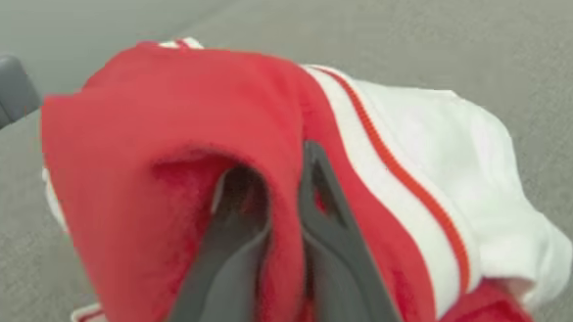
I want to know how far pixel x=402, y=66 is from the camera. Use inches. Roughly 16.0in.
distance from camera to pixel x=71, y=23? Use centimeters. About 58.1cm from the camera.
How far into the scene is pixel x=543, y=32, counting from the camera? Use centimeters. 45.9cm, roughly.
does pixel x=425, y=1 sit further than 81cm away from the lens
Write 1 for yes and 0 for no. 0
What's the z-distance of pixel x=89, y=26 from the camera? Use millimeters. 600mm or so.
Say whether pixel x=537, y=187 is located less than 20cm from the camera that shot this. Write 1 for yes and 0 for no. 0
